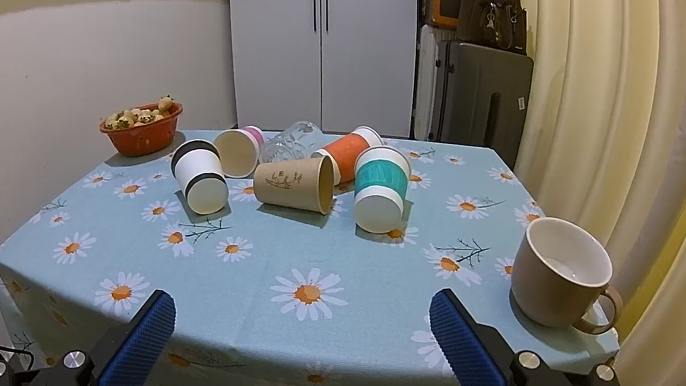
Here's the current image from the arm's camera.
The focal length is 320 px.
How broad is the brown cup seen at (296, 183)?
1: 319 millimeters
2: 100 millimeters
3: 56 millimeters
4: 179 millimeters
3

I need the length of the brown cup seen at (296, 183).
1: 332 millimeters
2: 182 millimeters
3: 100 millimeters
3

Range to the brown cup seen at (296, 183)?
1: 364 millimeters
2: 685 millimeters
1

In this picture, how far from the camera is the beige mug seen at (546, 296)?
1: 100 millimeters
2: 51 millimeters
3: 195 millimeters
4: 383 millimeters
3

